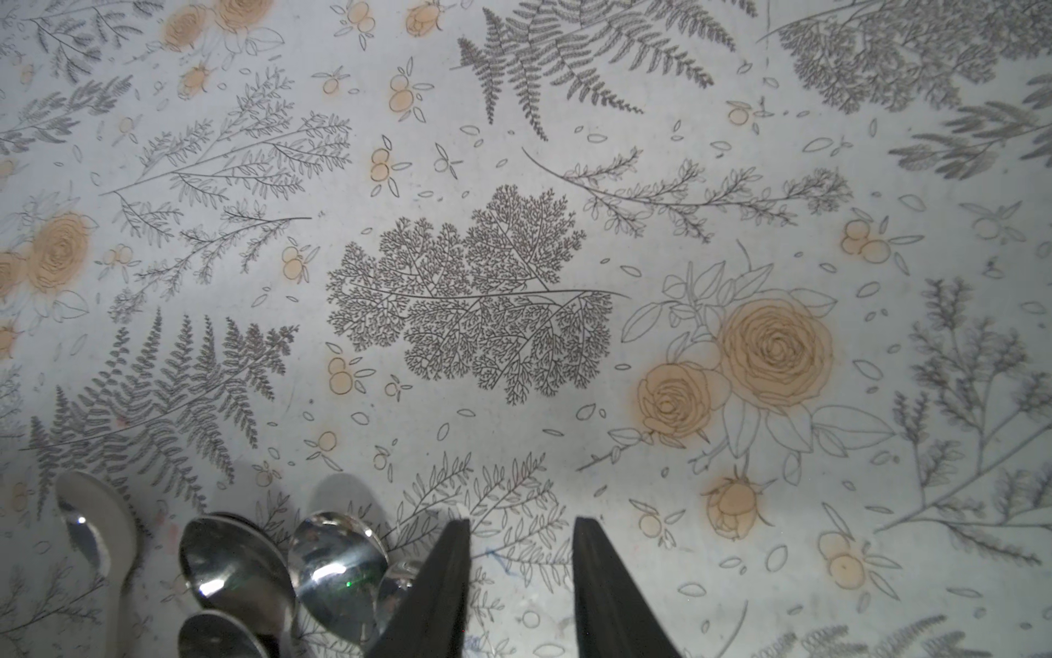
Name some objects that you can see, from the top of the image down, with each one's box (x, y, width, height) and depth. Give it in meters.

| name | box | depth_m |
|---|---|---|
| shiny metal spoon | [289, 512, 99, 132] | 0.137 |
| shiny metal spoon | [179, 514, 116, 142] | 0.144 |

